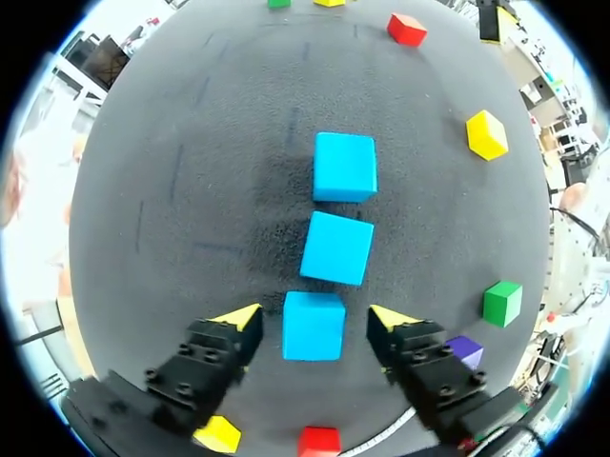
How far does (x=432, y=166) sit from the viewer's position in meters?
0.125

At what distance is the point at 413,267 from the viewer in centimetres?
12.3

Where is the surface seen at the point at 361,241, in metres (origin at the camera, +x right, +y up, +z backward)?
(0.022, -0.004, -0.092)

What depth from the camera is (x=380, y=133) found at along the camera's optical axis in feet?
0.406

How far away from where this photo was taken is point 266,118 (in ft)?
0.395

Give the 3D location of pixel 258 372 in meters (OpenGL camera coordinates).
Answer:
(-0.040, -0.101, -0.115)

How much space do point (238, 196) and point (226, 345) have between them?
3.41 inches

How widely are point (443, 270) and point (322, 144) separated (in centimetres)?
12.0

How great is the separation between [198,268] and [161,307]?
5.3 cm

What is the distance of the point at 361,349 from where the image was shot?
0.393 feet

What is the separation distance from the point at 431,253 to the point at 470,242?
0.145 ft

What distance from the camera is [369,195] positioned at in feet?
0.327

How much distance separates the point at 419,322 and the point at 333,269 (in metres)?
0.047

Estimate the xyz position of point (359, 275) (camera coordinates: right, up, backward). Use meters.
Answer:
(0.021, -0.020, -0.091)

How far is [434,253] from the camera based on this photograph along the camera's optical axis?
0.124 m

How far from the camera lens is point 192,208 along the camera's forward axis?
0.116 metres

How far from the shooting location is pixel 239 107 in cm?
12.0

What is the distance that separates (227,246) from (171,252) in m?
0.047
